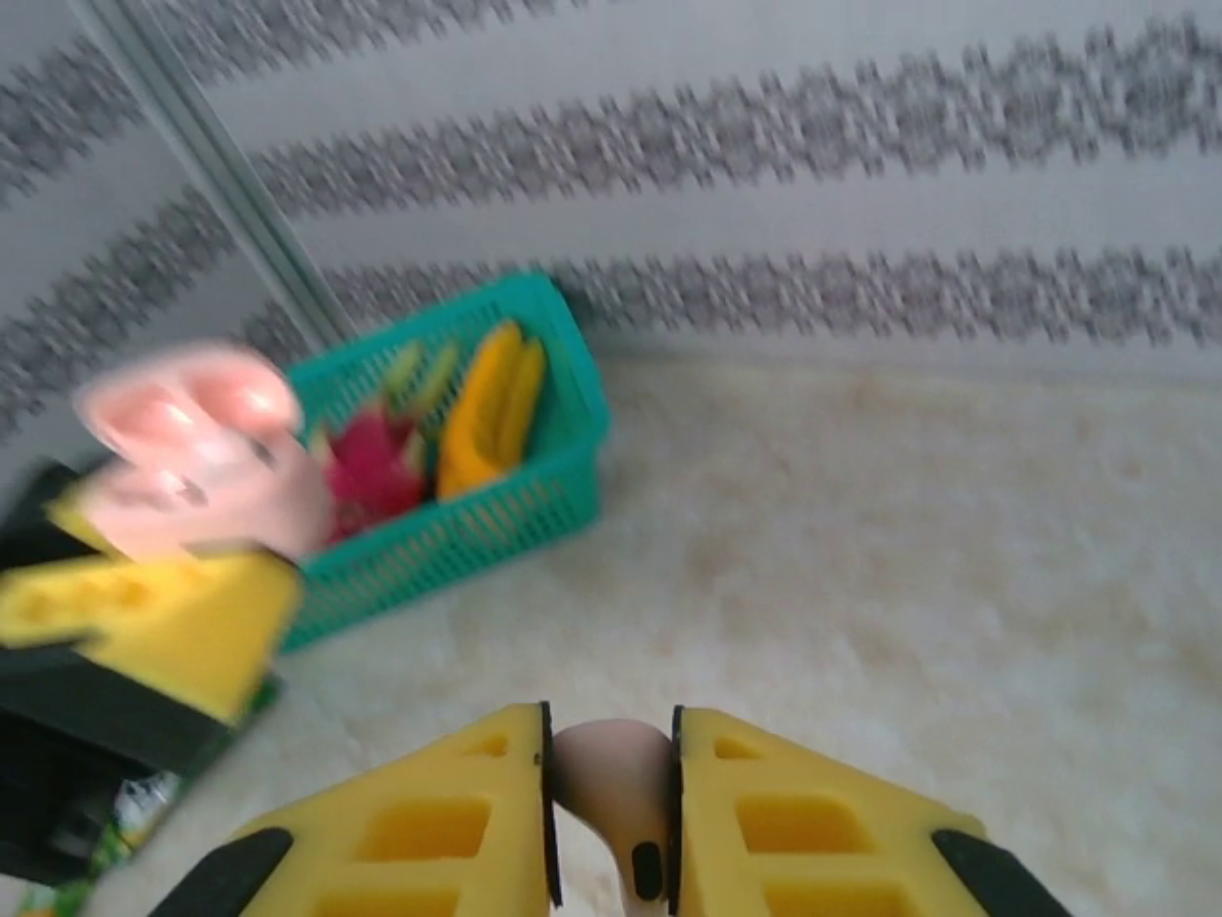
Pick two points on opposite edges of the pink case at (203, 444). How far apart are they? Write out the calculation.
Physical size ≈ 4.4 cm
Endpoints: (200, 345), (208, 545)
Size in the image = √((208 - 200)² + (545 - 345)²) = 200 px
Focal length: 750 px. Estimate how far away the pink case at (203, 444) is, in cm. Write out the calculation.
Distance = focal length × physical size / size in the image = 750 × 4.4 / 200 = 16.5 cm
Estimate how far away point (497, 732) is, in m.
0.082
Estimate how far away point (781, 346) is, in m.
0.634
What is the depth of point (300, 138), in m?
0.684
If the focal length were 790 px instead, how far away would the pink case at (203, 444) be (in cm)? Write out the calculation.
Distance = focal length × physical size / size in the image = 790 × 4.4 / 200 = 17.4 cm
